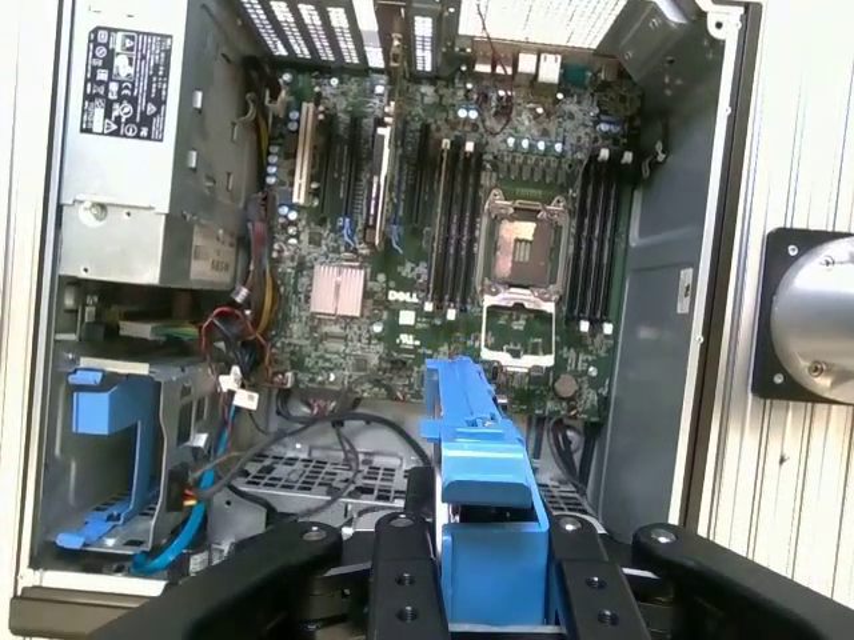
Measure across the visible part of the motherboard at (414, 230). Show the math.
Physical size ≈ 30.8 cm
Endpoints: (276, 217), (623, 250)
Size in the image = √((623 - 276)² + (250 - 217)²) = 349 px
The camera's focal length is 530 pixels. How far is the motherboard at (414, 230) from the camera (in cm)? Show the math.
Distance from the camera = focal length · physical size / size in the image = 530 · 30.8 / 349 = 46.8 cm
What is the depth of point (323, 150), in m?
0.46
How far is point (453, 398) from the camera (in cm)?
17.5
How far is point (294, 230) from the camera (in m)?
0.47
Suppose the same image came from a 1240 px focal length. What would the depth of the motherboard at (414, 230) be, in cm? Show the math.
Distance from the camera = focal length · physical size / size in the image = 1240 · 30.8 / 349 = 109.4 cm
